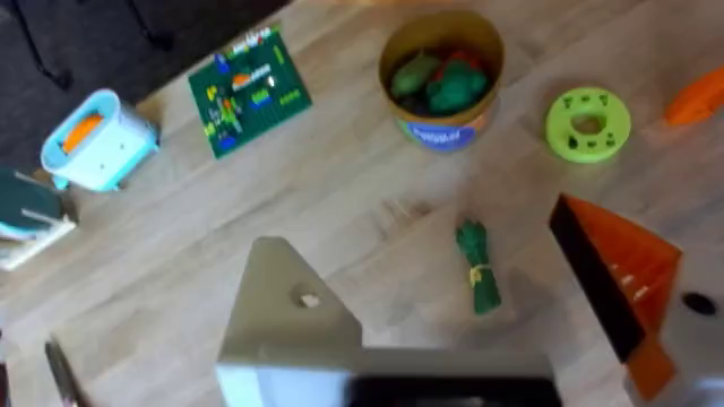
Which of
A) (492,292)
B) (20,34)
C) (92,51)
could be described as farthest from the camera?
(20,34)

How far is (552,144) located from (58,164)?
0.676 meters

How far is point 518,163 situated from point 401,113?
0.538 ft

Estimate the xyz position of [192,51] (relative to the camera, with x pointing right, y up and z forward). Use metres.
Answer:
(-0.763, 0.719, 1.892)

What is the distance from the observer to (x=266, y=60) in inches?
26.14

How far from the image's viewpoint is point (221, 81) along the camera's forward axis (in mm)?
670

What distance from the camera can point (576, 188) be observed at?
48.2 centimetres

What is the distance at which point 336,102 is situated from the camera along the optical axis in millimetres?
608

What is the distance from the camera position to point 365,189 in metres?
0.547

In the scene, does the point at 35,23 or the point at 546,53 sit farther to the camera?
the point at 35,23

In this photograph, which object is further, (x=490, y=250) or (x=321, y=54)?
(x=321, y=54)

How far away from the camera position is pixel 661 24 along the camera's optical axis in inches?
20.82

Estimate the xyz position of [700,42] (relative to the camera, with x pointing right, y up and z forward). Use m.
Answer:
(0.421, 0.204, 0.508)

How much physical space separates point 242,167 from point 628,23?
0.559 meters

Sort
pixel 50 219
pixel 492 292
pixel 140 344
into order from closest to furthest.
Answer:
pixel 492 292, pixel 140 344, pixel 50 219

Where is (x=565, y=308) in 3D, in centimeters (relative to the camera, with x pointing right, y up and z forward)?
(22.1, -10.8, 44.2)

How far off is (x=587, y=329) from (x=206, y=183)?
1.722ft

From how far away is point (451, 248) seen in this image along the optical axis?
492mm

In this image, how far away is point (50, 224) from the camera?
0.630 m

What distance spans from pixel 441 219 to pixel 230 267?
0.936ft

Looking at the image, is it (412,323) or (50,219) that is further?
(50,219)

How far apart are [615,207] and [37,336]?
77.5 cm

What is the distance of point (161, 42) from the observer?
1.951m
